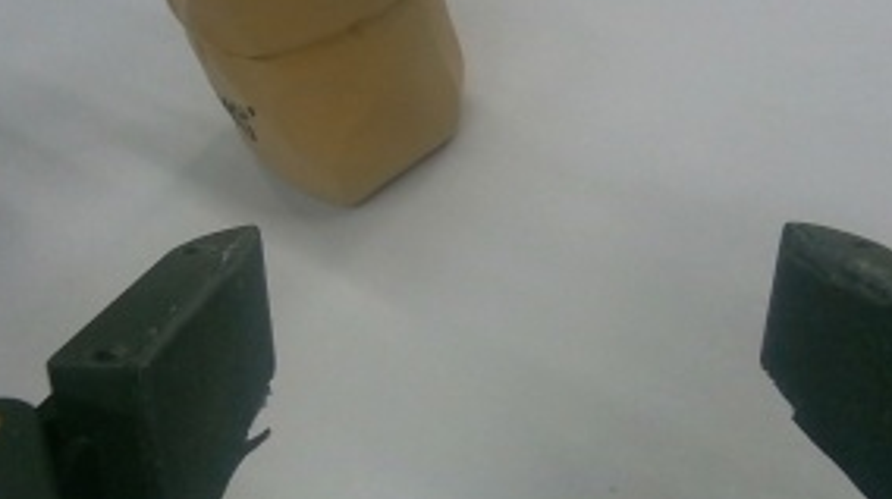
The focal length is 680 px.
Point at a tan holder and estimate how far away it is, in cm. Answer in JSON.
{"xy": [325, 42], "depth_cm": 16.6}
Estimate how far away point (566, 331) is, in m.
0.172
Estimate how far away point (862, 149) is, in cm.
18.9
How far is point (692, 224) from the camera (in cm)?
18.4
